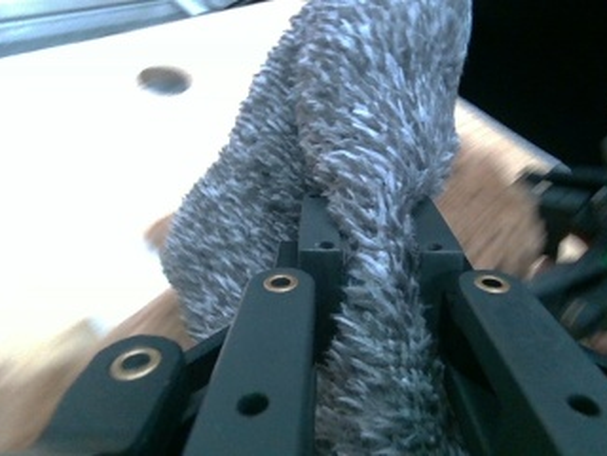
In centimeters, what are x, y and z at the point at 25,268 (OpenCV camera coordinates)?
(-16.6, 2.4, 26.0)

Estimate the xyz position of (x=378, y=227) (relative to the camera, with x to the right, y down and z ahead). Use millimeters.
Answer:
(17, 0, 90)

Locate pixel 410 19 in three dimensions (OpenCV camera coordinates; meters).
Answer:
(0.026, -0.051, 0.099)

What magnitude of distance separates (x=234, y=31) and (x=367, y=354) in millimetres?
463

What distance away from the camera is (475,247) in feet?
1.068

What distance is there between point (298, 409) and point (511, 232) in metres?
0.343

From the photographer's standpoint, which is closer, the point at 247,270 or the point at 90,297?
the point at 247,270

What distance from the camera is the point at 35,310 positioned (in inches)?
9.67

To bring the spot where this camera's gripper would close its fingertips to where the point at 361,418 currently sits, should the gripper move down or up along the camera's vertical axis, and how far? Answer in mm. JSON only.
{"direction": "down", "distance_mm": 43}

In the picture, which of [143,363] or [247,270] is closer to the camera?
[143,363]

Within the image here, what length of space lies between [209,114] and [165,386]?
1.122ft

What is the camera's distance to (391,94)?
0.326 feet

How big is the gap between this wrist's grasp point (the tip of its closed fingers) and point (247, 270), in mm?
45

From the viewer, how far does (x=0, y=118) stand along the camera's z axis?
1.088 feet

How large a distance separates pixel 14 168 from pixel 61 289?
0.110 m

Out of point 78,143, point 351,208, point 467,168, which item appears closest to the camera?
point 351,208

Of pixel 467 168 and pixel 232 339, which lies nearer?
pixel 232 339

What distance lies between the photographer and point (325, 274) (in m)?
0.087

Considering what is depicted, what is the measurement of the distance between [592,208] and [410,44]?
168 mm

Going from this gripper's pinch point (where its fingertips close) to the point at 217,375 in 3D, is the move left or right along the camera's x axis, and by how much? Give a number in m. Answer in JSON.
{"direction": "left", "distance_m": 0.026}

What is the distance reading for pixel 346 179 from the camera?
0.095 metres

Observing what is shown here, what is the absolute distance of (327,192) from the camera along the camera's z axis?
100 mm

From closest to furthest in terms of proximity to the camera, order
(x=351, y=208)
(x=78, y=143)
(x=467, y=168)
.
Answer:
(x=351, y=208)
(x=78, y=143)
(x=467, y=168)

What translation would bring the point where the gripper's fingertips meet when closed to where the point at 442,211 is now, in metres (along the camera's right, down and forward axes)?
(0.106, -0.009, 0.238)

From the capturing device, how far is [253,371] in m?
0.057

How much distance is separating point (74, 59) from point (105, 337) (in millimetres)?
277

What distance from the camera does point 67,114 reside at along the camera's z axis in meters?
0.346
